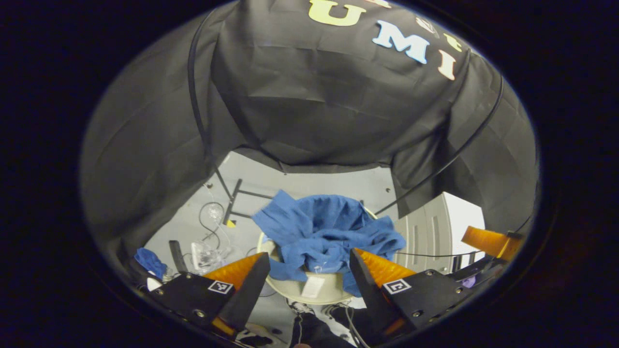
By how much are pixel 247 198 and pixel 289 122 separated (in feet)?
1.839

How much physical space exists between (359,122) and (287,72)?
1.589 feet

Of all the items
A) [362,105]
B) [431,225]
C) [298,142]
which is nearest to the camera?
[431,225]

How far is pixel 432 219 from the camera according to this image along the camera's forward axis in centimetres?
52.1

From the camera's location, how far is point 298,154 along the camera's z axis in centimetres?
103.6

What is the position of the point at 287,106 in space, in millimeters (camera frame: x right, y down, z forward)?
(-114, -435, 752)

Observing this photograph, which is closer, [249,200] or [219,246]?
[219,246]

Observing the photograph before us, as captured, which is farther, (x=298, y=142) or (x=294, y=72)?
(x=298, y=142)

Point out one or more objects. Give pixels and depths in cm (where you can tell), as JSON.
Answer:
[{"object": "black cloth wall", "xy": [315, 106], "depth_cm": 73.8}, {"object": "grey floor", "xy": [310, 186]}, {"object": "blue rag", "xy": [149, 261]}, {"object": "black stand", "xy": [234, 195], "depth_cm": 82.4}]

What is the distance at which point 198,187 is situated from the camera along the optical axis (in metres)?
0.788

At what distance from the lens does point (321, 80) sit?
2.029 ft

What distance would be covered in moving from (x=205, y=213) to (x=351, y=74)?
3.663 feet

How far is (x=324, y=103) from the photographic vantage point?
712 millimetres

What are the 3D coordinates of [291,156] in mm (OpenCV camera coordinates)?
(-114, -158, 1044)

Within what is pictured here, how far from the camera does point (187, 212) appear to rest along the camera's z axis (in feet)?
2.191

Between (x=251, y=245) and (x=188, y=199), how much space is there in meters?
0.499

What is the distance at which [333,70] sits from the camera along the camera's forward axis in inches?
22.18

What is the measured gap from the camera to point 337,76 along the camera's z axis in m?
0.582
